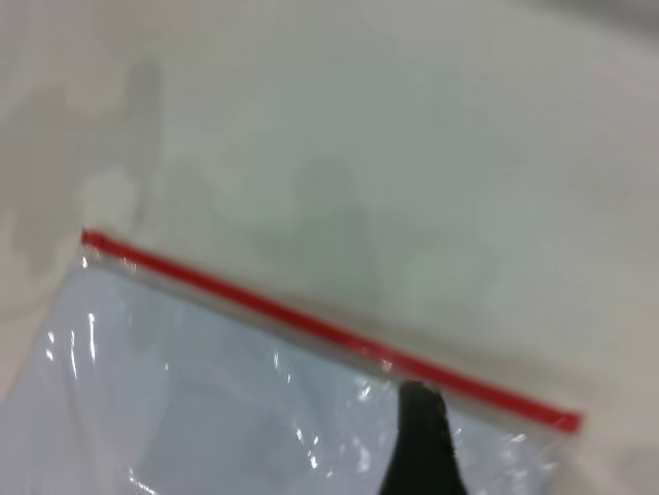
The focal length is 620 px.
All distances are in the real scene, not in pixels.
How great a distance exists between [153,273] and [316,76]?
0.162 m

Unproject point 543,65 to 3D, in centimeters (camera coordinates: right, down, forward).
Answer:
(12.0, -10.3, 34.7)

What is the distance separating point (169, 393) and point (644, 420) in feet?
0.820

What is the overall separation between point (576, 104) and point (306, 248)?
0.165 m

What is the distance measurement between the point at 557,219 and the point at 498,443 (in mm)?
116

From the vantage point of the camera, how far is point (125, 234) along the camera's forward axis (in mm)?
415

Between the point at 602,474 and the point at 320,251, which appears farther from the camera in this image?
the point at 320,251

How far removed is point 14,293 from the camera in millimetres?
435

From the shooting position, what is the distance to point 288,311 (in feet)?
1.173

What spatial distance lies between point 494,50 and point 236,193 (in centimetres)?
17.4

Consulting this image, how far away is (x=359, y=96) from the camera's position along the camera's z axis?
15.00 inches

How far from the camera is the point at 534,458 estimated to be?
296 millimetres

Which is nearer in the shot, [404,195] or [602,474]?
[602,474]

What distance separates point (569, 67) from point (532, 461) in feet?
0.675

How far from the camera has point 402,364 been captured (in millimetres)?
327

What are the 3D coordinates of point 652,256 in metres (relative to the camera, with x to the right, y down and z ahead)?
(0.156, 0.002, 0.301)

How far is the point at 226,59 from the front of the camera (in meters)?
0.428

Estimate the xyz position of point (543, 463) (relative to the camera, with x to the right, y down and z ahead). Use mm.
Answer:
(102, 98, 295)

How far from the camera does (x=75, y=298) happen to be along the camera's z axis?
41.4cm

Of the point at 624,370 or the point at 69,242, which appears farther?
the point at 69,242

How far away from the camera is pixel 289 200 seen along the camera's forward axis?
14.86 inches
